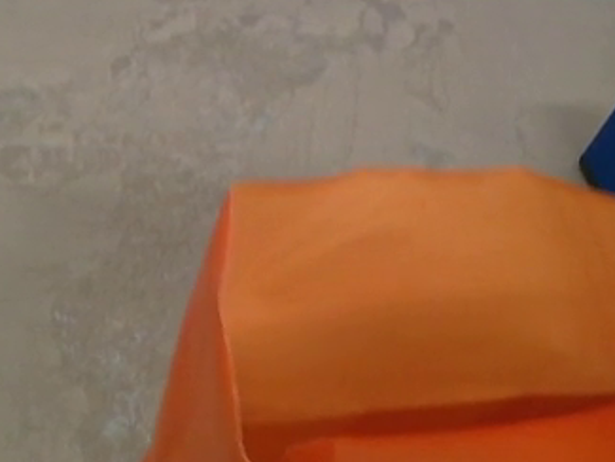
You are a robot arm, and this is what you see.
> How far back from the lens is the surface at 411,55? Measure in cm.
55.1 centimeters
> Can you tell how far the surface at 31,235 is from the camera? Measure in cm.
35.9 centimeters
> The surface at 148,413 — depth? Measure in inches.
12.5 inches
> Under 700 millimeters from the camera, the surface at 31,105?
Yep
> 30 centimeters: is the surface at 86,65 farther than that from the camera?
Yep
